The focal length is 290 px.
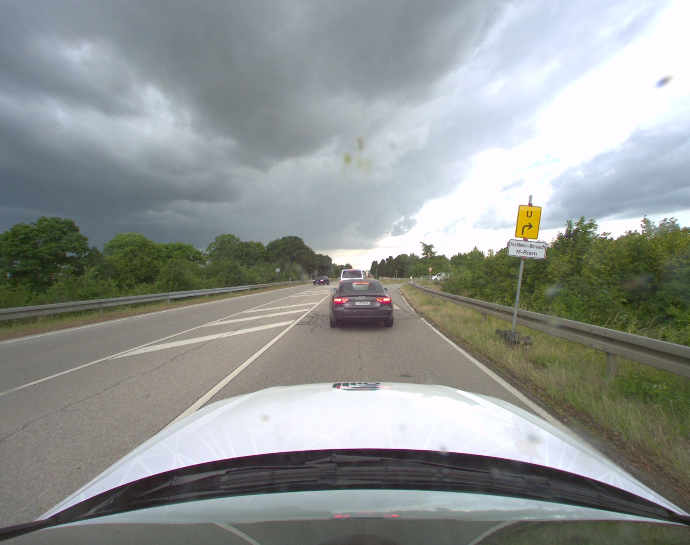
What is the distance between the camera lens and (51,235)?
104 ft

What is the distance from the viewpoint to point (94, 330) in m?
8.77

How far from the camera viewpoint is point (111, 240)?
143ft

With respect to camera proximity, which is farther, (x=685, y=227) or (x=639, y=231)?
(x=639, y=231)

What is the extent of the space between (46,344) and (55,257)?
1350 inches

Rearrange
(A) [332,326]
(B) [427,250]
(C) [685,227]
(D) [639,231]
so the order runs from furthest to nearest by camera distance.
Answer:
(B) [427,250], (D) [639,231], (C) [685,227], (A) [332,326]

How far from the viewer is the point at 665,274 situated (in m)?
13.1

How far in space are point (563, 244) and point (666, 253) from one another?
25.5ft

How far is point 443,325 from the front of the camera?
26.1 ft

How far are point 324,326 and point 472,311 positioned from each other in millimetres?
4642

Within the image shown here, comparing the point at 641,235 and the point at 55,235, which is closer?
the point at 641,235

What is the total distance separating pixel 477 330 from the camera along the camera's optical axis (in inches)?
253

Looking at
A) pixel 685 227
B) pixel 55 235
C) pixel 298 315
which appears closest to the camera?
pixel 298 315

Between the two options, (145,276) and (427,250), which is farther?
(427,250)

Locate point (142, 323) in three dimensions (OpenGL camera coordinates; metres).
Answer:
(-6.83, -1.71, -10.02)

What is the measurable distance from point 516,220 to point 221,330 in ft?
25.4

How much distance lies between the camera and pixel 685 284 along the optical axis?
11376mm

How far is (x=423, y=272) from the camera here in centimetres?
7157

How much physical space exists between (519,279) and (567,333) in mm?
22186

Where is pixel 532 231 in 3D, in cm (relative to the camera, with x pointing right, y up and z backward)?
(356, 77, -544)

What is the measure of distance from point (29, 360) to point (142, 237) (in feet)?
156

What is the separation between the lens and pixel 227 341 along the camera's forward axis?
6.79 meters

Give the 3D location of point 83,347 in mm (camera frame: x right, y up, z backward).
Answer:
(-5746, -1635, -6564)
